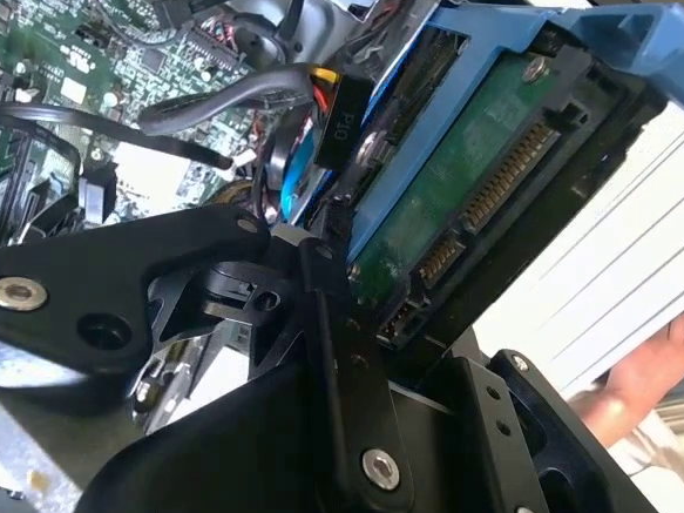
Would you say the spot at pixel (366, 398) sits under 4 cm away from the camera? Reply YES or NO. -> NO.
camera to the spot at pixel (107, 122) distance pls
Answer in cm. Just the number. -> 19.6
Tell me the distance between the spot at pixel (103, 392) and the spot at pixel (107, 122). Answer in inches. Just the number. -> 6.5
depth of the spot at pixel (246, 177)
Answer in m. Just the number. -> 0.265
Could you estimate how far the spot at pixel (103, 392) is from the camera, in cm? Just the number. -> 6.3
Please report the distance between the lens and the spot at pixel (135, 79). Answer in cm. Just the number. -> 29.4
